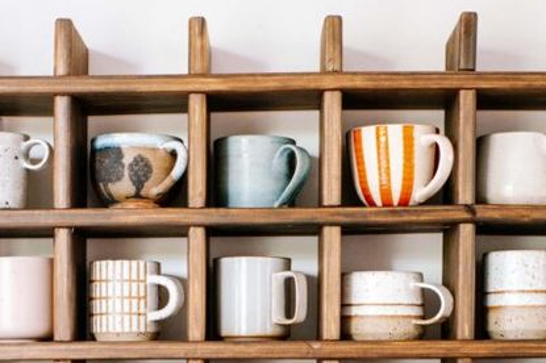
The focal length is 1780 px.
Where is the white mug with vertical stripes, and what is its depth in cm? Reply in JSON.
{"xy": [399, 163], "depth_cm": 200.6}
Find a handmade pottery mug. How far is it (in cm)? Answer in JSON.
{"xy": [526, 167], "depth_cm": 202.8}
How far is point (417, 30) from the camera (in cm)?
213.3
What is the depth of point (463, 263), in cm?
201.2
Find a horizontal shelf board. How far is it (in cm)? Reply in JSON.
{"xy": [250, 351], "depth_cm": 200.9}
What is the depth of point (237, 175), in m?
2.03
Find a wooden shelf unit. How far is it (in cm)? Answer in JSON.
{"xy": [329, 355], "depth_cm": 200.1}
